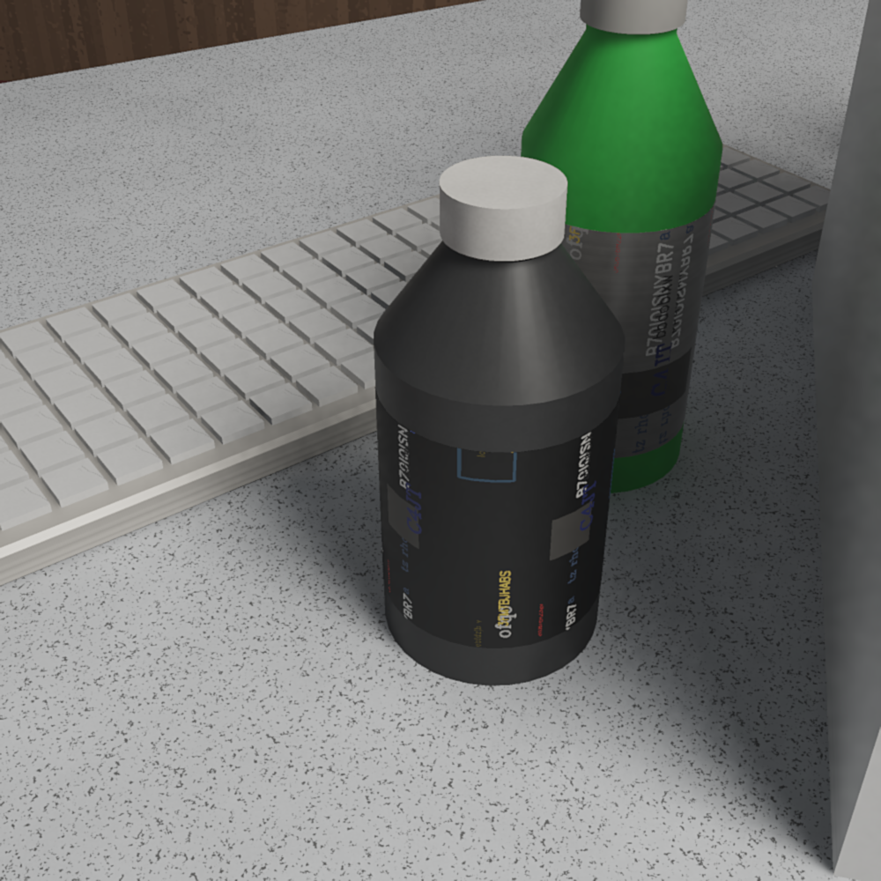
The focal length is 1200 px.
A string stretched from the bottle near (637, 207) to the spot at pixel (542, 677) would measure 13.7 centimeters.
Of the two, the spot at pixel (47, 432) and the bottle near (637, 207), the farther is the spot at pixel (47, 432).
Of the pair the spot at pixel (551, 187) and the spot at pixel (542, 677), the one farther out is the spot at pixel (542, 677).
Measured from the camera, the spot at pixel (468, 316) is 28.2 centimeters away.
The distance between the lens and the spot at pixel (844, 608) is 32.4 centimeters.
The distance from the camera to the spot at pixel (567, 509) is 30.6 centimeters.
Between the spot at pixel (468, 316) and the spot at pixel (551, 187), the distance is 3.6 centimeters.
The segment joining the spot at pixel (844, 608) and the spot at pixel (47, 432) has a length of 26.1 centimeters.
